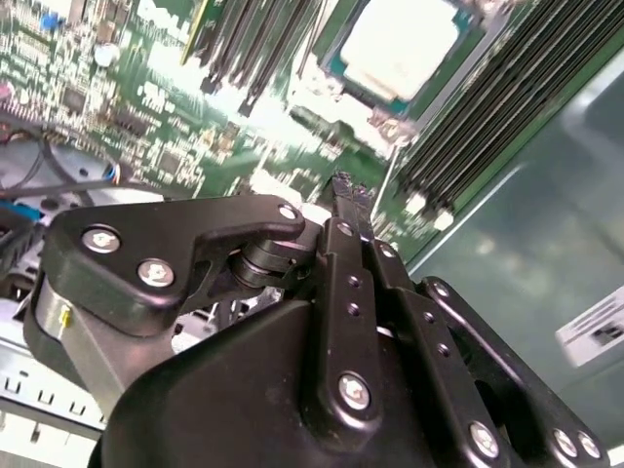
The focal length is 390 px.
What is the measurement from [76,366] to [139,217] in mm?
31

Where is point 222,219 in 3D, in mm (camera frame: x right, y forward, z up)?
(-22, 96, 3)

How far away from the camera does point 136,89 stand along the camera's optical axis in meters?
0.204

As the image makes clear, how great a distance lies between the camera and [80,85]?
205mm

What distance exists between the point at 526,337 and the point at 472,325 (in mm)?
68

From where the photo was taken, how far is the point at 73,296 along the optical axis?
68 mm

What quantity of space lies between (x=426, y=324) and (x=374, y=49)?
0.139m

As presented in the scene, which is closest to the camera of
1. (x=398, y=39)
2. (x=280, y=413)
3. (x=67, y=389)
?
(x=280, y=413)

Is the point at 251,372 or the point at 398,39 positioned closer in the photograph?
the point at 251,372

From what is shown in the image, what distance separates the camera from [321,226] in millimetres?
130

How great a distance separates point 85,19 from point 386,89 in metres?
0.151

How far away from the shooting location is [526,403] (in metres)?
0.088

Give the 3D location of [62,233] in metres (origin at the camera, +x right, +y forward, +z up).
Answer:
(-0.044, 0.068, 0.000)

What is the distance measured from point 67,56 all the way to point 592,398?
0.270m

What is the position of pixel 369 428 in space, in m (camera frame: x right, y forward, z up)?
(0.009, 0.059, -0.030)

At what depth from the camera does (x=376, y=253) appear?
0.412ft

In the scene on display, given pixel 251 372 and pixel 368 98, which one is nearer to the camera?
pixel 251 372

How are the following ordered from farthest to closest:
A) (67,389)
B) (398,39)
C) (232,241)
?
(67,389) > (398,39) > (232,241)

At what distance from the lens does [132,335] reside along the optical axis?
0.070 meters

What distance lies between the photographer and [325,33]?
18.2 cm

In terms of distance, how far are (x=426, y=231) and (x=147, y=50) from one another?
0.615 feet

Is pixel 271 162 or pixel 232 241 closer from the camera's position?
pixel 232 241

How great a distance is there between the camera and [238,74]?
0.192 m
